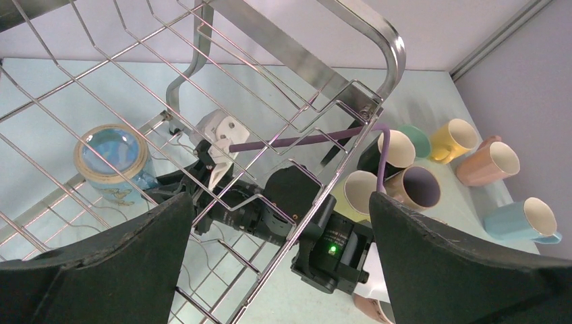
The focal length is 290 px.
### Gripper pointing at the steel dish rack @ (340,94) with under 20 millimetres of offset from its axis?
no

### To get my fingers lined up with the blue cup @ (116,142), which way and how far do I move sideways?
left: 21.8 centimetres

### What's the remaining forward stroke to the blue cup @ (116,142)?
17.6 centimetres

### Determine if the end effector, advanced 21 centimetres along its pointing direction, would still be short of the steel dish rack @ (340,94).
no

